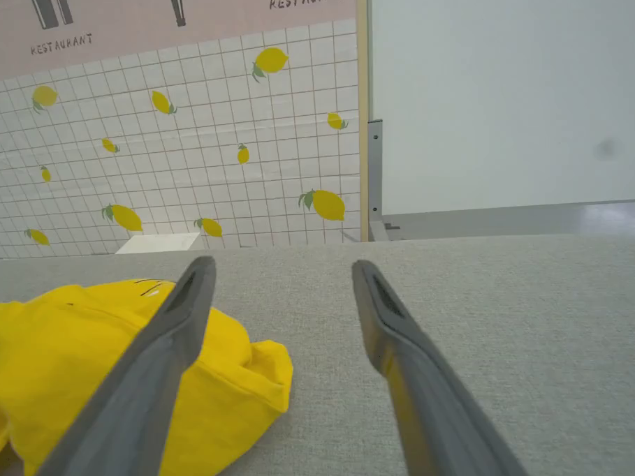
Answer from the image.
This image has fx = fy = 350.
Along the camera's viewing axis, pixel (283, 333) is 26.5 centimeters out.
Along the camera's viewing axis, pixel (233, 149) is 82.7 centimeters out.
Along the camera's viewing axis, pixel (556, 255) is 36.6 centimeters out.
